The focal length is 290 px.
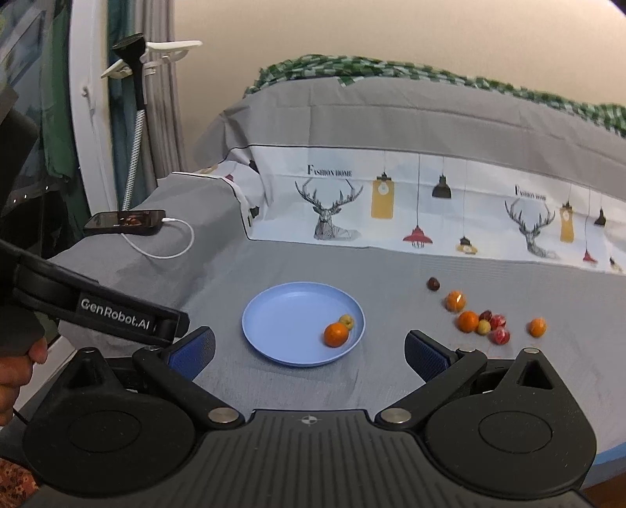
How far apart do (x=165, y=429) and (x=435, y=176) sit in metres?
0.818

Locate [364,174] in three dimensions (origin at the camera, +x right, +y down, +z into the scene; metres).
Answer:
(0.148, -0.243, 0.778)

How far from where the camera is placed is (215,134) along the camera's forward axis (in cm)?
86.2

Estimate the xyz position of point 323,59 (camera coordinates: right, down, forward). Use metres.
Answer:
(0.039, -0.654, 0.777)

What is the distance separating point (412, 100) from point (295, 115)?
0.338m

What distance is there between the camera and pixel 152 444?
0.141 feet

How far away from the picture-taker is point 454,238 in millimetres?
712

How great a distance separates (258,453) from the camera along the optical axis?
0.151 feet

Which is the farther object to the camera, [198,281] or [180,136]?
[180,136]

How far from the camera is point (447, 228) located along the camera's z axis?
0.728m

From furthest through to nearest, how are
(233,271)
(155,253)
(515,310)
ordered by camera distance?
(233,271) → (515,310) → (155,253)

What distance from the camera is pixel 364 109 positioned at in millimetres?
729

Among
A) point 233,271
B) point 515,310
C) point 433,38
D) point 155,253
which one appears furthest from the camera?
point 433,38

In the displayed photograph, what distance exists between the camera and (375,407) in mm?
337

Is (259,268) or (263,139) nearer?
(259,268)

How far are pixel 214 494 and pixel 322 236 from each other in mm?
735

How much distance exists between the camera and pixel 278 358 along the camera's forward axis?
39.4 cm

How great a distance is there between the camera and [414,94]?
685mm

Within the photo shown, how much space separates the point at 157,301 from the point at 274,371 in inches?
8.77

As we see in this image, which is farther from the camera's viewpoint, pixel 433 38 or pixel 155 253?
pixel 433 38

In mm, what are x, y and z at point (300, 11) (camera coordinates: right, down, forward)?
(-37, -875, 742)

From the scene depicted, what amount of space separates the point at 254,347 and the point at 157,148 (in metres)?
0.866

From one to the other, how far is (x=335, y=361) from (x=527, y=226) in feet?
2.286
